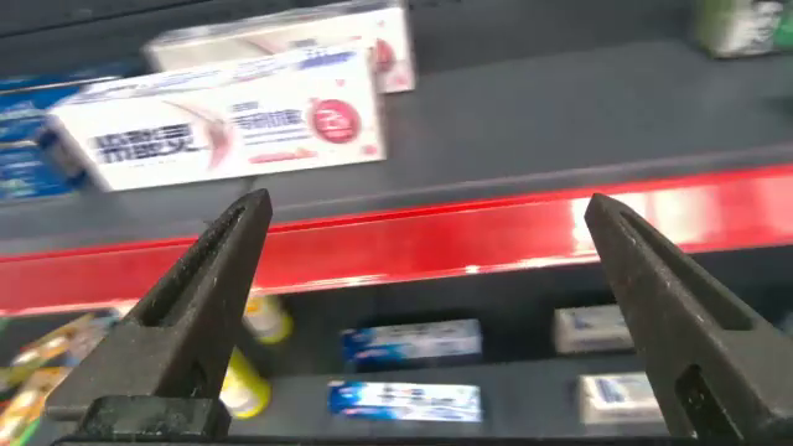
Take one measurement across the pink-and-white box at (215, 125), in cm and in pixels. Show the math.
Actual size ~ 7.0 cm
Endpoints: (208, 66), (222, 178)
Apparent size = sqrt((222 - 208)**2 + (178 - 66)**2) = 113 px
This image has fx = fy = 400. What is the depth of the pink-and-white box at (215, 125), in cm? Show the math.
Depth = focal length * actual size / apparent size = 400 * 7.0 / 113 = 24.8 cm
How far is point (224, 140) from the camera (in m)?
0.24
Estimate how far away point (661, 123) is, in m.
0.23
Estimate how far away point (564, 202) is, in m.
0.21
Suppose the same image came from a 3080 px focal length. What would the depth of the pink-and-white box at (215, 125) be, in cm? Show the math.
Depth = focal length * actual size / apparent size = 3080 * 7.0 / 113 = 190.8 cm
